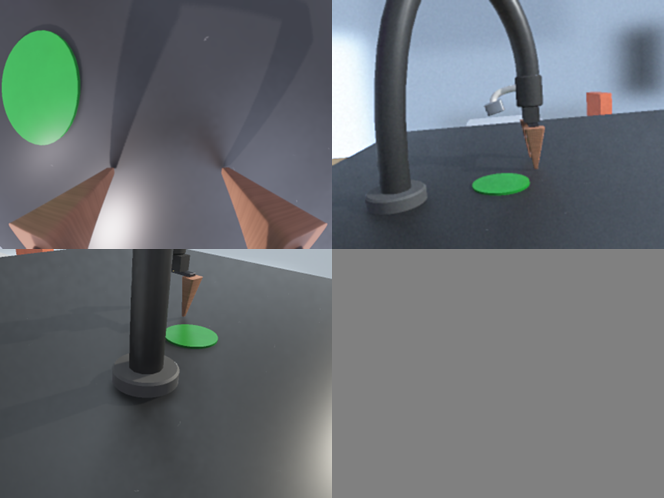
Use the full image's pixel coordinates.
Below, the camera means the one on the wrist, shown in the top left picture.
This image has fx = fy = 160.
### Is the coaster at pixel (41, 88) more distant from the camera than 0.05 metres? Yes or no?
Yes

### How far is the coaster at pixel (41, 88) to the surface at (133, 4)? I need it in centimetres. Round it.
9 centimetres

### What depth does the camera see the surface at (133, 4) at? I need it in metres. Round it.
0.09 metres

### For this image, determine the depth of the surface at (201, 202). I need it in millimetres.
130 millimetres

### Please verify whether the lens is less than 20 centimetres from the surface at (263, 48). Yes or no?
Yes

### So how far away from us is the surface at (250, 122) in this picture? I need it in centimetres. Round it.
11 centimetres

